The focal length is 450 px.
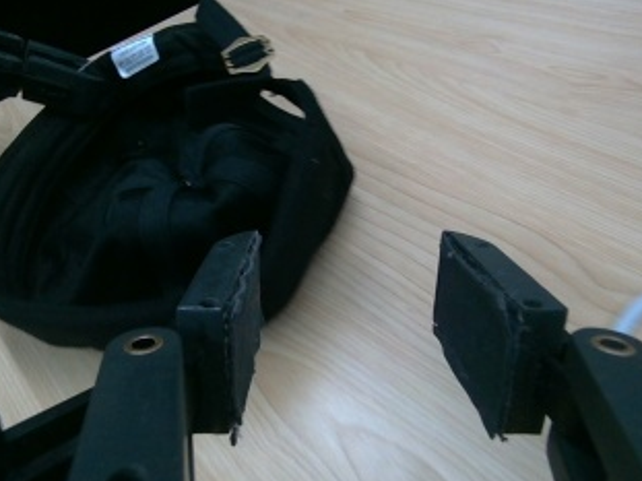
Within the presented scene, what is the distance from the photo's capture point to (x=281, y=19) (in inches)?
16.37

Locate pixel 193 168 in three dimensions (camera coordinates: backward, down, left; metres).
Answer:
(-0.224, -0.036, 0.064)

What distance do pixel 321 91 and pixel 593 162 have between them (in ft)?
0.589

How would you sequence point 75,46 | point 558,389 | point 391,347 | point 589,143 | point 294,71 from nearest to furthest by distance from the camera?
point 558,389
point 391,347
point 589,143
point 294,71
point 75,46

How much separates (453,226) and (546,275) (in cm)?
4.8

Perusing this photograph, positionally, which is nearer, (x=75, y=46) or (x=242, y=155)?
(x=242, y=155)

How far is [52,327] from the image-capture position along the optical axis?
174 millimetres

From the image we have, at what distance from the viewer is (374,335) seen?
190 mm

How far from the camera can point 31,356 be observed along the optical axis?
20.5 cm

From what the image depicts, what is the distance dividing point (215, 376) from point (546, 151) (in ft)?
0.789

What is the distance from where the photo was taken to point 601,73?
296 mm

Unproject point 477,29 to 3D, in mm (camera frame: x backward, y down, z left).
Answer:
(-356, -167, -124)

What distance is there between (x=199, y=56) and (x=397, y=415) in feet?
0.677

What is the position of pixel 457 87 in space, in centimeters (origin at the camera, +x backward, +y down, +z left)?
(-30.5, -10.4, -9.2)

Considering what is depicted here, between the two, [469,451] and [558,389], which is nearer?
[558,389]

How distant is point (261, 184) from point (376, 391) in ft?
0.323

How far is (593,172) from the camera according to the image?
0.778 ft

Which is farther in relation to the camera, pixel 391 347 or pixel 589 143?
pixel 589 143

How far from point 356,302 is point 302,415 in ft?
0.180

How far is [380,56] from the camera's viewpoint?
346 mm

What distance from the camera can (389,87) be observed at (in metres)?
0.316

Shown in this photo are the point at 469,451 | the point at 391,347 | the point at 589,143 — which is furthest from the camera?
the point at 589,143

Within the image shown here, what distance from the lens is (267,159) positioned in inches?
8.21
